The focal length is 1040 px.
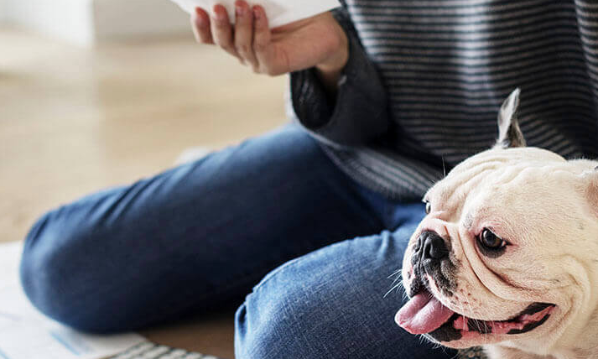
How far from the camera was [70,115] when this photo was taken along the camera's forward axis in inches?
109

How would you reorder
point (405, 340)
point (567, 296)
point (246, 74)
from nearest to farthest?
point (567, 296) < point (405, 340) < point (246, 74)

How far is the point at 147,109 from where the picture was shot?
2.80 metres

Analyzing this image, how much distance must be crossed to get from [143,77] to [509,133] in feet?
7.62

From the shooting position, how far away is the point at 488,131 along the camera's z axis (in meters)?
1.31

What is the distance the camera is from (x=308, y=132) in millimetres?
1439

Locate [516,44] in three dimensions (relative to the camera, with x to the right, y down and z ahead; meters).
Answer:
(0.26, -0.16, 1.25)

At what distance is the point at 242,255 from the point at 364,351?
368 mm

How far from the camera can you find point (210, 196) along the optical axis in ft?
4.72

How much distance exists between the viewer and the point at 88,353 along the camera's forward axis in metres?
1.44

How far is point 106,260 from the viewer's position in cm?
145

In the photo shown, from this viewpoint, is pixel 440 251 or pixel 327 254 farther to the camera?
pixel 327 254

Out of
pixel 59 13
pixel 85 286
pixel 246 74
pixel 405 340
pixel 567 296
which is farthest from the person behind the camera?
pixel 59 13

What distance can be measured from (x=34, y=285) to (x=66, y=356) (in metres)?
0.13

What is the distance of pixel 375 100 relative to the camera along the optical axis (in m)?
1.35

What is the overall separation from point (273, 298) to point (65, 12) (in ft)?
9.86

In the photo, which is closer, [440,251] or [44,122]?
[440,251]

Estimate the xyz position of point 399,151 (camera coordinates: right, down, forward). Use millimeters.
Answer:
(136, -38, 1406)

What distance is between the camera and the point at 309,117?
1.36m

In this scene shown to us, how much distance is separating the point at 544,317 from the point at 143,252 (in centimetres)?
68

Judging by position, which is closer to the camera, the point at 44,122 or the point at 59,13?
the point at 44,122

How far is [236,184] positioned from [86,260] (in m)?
0.23

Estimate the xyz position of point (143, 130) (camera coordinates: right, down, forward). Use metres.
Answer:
(-0.39, -0.12, 2.58)
